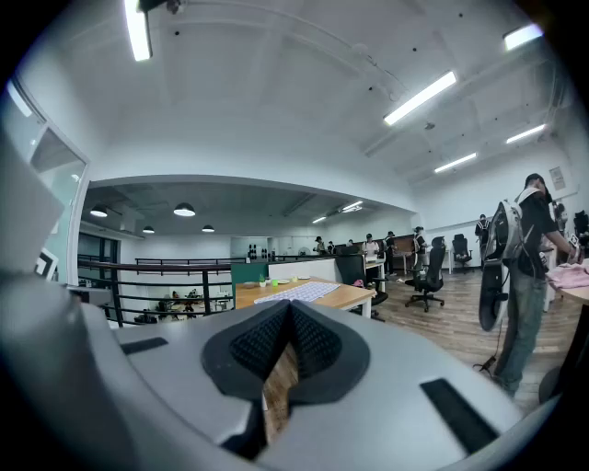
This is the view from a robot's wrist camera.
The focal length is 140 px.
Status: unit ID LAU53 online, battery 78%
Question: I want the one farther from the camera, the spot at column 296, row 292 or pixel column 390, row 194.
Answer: pixel column 390, row 194

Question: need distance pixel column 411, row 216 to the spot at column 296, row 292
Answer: 5.67 m

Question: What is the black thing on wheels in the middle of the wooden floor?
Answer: An office chair

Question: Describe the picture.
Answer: A fisheye view over a gray gripper shows a large white office with desks, chairs, a dark railing, and a person in a cap standing at a table on the right with equipment on their back.

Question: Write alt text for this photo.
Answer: Wide-angle gripper view of a busy open workspace with a wood floor and bright ceiling lights.

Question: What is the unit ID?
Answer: LAU53

